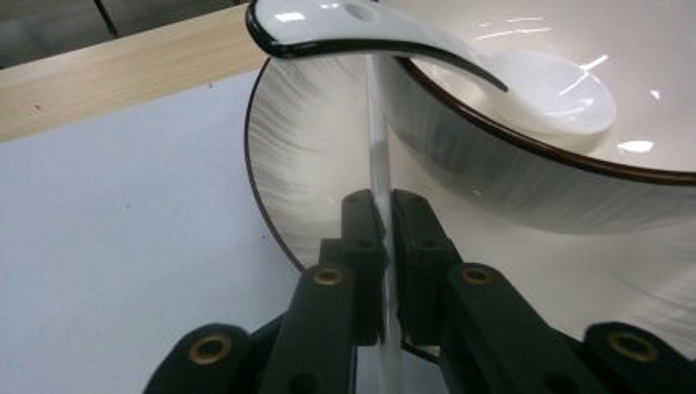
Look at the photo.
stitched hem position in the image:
Not in this picture
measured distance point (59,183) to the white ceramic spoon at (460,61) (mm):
172
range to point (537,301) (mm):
116
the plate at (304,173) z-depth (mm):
138
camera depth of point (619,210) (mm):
71
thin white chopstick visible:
1
